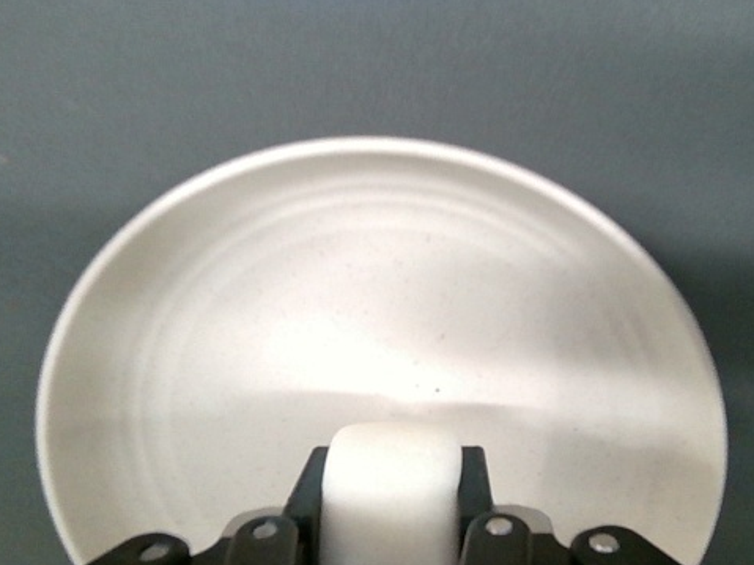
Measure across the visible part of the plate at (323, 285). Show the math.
True size ≈ 18.4 cm
Opposite edges: (48, 350), (707, 353)
Apparent size = sqrt((707 - 48)^2 + (353 - 350)^2) = 659 px
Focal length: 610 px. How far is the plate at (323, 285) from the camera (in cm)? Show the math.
Depth = focal length * true size / apparent size = 610 * 18.4 / 659 = 17.0 cm
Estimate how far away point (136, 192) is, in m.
0.180
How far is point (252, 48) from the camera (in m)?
0.167
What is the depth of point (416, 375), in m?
0.194
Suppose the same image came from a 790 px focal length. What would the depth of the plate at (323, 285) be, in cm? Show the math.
Depth = focal length * true size / apparent size = 790 * 18.4 / 659 = 22.1 cm
